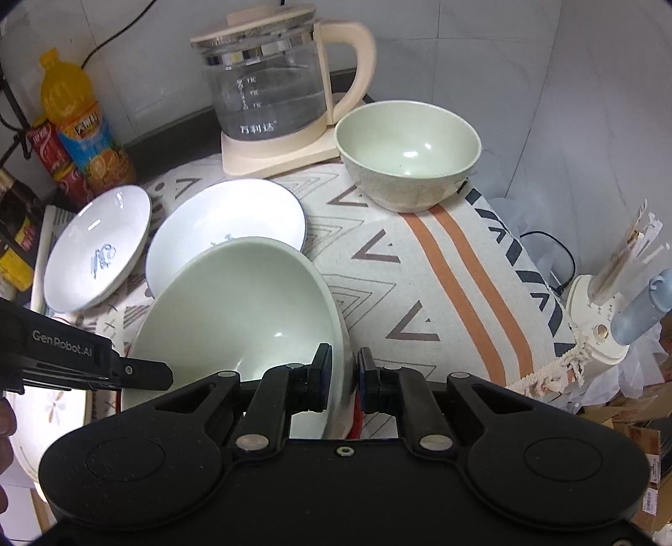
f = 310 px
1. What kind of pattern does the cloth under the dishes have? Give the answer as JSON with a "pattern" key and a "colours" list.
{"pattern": "triangles and stripes", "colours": ["white", "orange", "brown", "black"]}
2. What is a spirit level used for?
A spirit level is used to check whether a surface is perfectly horizontal or vertical.
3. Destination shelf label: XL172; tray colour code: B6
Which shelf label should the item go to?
It should go to the shelf labelled XL172.
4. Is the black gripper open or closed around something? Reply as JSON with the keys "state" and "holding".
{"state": "closed around an object", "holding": "rim of a pale green bowl"}
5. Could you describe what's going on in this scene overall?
A black gripper is holding a pale green bowl over a surface covered with a patterned, fringed cloth. Around it are white dishes, another green bowl and a glass kettle with a cream handle, with drink bottles and cans off to the left. Light tiled walls stand behind everything.
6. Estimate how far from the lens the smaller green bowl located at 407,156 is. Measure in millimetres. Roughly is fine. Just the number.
342
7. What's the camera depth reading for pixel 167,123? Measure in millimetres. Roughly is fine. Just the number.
408
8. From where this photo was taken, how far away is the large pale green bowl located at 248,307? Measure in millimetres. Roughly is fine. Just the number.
179
